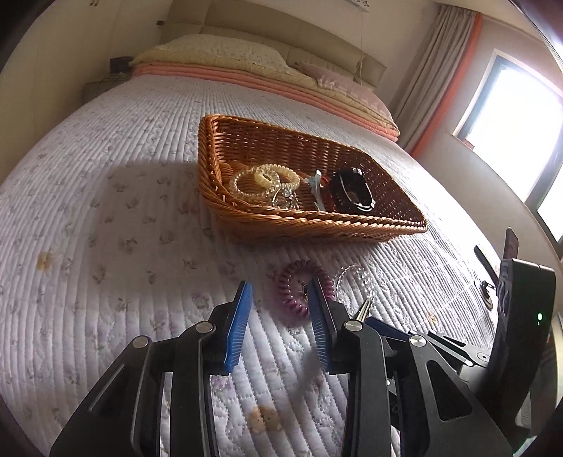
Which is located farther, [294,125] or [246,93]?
[246,93]

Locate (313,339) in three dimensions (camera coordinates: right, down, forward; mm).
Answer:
(25, 83, 154)

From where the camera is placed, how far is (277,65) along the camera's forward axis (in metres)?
0.885

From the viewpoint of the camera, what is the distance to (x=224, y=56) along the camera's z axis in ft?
2.511

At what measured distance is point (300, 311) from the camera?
0.160m

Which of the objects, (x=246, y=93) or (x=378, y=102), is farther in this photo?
(x=378, y=102)

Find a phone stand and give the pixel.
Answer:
(493, 267)

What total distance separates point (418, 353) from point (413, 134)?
2.241m

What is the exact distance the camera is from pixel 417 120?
1.569 meters

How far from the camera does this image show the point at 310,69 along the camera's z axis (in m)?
1.044

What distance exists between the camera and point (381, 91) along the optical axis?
5.610 ft

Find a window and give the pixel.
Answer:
(510, 105)

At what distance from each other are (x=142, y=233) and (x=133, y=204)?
0.136 feet

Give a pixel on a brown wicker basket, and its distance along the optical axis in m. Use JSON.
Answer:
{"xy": [369, 222], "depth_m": 0.187}

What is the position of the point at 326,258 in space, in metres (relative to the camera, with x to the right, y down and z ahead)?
(0.046, 0.027, 0.219)

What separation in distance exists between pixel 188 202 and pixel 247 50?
1.114m

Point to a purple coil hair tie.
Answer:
(299,290)

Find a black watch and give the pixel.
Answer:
(352,192)

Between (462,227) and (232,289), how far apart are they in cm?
82.9

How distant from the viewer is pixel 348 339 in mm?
75

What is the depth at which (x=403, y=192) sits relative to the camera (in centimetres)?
28.7

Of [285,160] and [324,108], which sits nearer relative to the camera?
[285,160]
